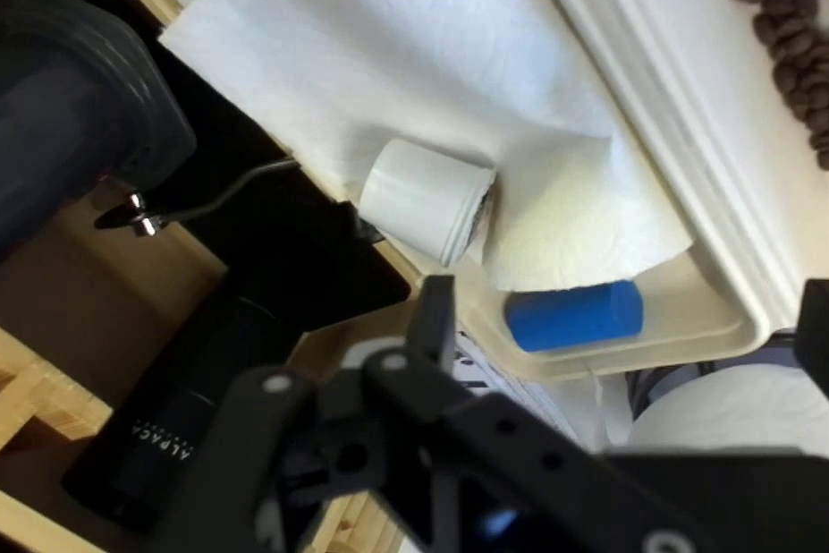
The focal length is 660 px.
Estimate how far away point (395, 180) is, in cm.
21.7
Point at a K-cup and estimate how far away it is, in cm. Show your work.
Location: (424, 200)
Edges: (366, 181), (479, 222)
Apparent size = √((479 − 366)² + (222 − 181)²) = 120 px
Physical size ≈ 4.0 cm
Depth = focal length × physical size / apparent size = 660 × 4.0 / 120 = 22.0 cm
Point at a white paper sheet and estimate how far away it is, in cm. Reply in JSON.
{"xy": [461, 61], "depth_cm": 19.3}
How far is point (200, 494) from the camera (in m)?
0.084
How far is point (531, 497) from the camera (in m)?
0.078
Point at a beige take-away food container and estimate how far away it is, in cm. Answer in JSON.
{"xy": [702, 205], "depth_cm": 23.4}
